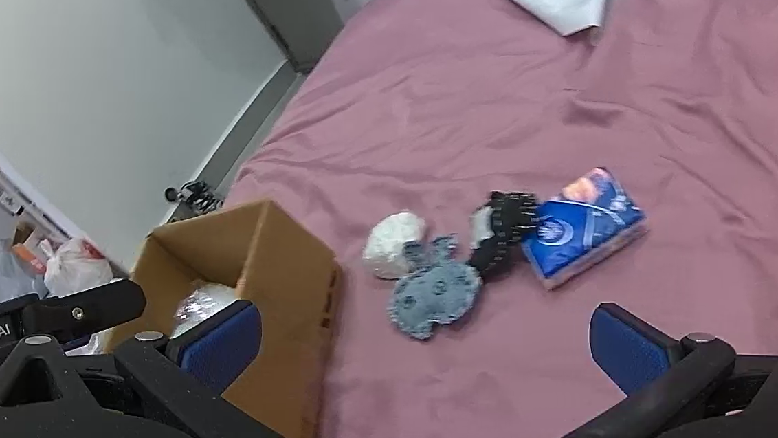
From the camera's view, does the white soft ball sit to the right or to the left of the box at pixel column 224, row 257? right
For a robot that picked up the box at pixel column 224, row 257, which way would it carry it to reach the tissue pack, left or right in the frame? right
